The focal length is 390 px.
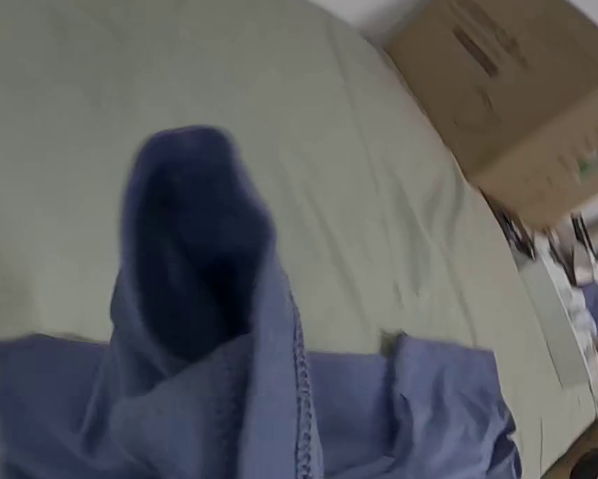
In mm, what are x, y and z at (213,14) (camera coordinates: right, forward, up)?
(-126, 551, 354)

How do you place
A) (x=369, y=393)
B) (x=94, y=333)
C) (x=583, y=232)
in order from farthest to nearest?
1. (x=583, y=232)
2. (x=369, y=393)
3. (x=94, y=333)

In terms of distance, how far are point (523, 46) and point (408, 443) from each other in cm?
93.0

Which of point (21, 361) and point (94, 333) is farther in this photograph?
point (94, 333)

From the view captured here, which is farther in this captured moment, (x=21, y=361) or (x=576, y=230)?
(x=576, y=230)

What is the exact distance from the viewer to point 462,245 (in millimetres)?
607

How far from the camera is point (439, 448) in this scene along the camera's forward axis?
0.950 ft

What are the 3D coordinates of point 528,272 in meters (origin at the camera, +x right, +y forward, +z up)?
(0.485, 0.745, -0.052)

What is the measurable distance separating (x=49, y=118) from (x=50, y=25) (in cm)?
15.9

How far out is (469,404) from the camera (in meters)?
0.35

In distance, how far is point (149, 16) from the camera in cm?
44.3

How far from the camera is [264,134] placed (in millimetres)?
424

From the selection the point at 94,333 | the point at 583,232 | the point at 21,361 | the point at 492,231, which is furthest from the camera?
the point at 583,232

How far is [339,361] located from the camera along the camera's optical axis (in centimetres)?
29.5

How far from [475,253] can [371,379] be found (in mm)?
417

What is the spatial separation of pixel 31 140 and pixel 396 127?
620 millimetres

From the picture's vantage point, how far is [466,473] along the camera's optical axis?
29.2cm

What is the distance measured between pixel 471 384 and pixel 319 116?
0.39 meters

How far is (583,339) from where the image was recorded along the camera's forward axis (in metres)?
0.72

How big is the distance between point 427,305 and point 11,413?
408 mm

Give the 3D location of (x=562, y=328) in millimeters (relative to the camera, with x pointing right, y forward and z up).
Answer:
(530, 667, -155)

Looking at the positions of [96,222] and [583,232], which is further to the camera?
[583,232]

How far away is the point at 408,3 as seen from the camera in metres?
1.06
